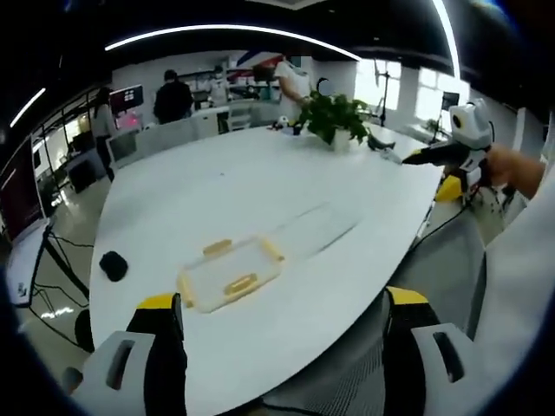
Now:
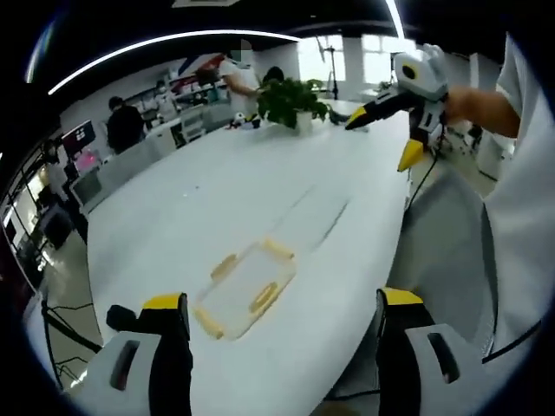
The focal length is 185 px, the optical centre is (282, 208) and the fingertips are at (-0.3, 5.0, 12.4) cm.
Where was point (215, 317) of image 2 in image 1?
[193, 289]
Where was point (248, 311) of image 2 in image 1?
[222, 293]
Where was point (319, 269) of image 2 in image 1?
[303, 278]
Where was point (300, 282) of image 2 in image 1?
[281, 284]
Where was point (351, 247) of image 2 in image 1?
[342, 267]
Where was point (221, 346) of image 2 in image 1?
[188, 315]
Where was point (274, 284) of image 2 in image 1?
[254, 276]
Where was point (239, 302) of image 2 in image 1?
[218, 283]
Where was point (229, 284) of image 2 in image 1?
[217, 266]
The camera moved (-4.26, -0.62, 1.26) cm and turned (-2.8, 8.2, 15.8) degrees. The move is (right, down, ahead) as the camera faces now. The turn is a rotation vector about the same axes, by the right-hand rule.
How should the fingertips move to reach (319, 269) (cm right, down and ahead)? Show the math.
Same point in image 1: (303, 278)
Lens distortion: small
With the camera's turn undone = (303, 278) rotated by (2.8, -8.2, -15.8) degrees = (293, 263)
Shift in x = 293 - 319 = -26 px
Pixels from centre = 293 - 282 = 11 px
Depth = (focal length * move right - pixels from centre * move ahead) / shift = (185 * (-4.26) - 11 * 1.26) / (-26) = (-788.1 - 13.86) / (-26) = -801.96 / (-26) = 30.8 cm
Right of the camera ~ 6.6 cm
Down from the camera ~ 10.8 cm
Offset = (right, down, depth) - fingertips = (6.6, 10.8, 30.8) - (-0.3, 5.0, 12.4) = (6.9, 5.8, 18.4) cm
Between the fingers? no
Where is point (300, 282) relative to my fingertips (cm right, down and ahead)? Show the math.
Same point in image 1: (281, 284)
Lens distortion: small
With the camera's turn undone = (281, 284) rotated by (2.8, -8.2, -15.8) degrees = (274, 275)
Shift in x = 274 - 300 = -26 px
Pixels from centre = 274 - 282 = -8 px
Depth = (focal length * move right - pixels from centre * move ahead) / shift = (185 * (-4.26) - (-8) * 1.26) / (-26) = (-788.1 - (-10.08)) / (-26) = -778.02 / (-26) = 29.9 cm
Right of the camera ~ 3.2 cm
Down from the camera ~ 12.8 cm
Offset = (right, down, depth) - fingertips = (3.2, 12.8, 29.9) - (-0.3, 5.0, 12.4) = (3.5, 7.8, 17.5) cm
Between the fingers? no
